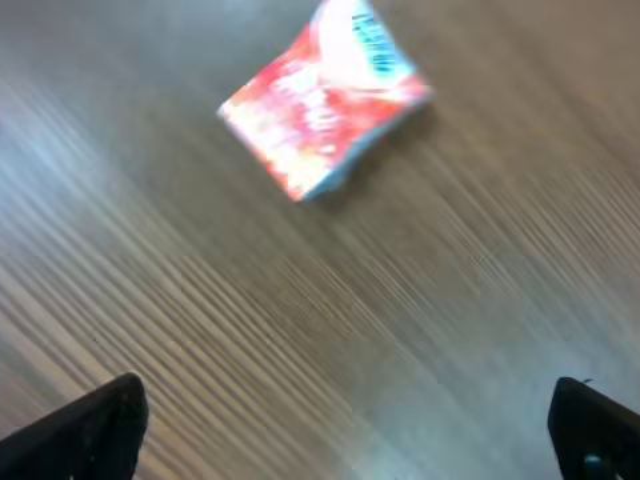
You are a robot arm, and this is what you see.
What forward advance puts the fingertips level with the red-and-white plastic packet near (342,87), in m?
Approximately 0.106 meters.
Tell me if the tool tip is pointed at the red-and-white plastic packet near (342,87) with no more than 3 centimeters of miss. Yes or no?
no
